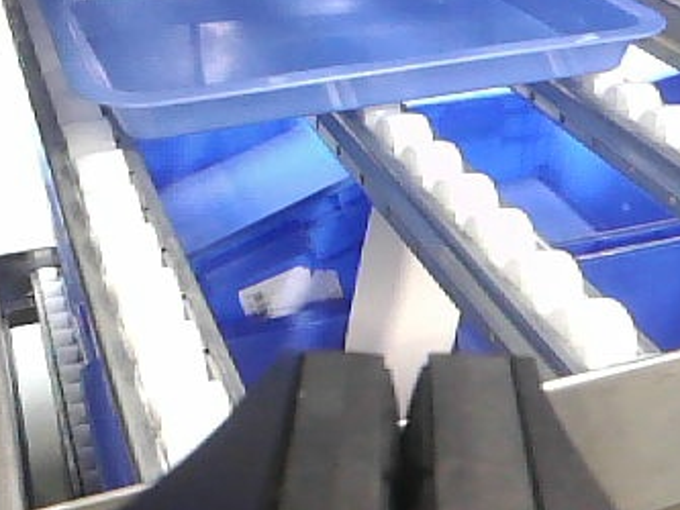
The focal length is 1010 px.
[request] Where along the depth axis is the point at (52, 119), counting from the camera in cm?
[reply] 49.5 cm
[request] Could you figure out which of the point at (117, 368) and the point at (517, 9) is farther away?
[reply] the point at (517, 9)
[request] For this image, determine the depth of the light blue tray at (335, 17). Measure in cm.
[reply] 65.2 cm
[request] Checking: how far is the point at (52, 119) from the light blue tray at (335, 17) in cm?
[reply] 22.6 cm
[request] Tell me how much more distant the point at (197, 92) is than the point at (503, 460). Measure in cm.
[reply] 37.8 cm
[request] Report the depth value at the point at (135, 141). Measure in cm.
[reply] 48.5 cm
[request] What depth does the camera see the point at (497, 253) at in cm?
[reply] 41.9 cm
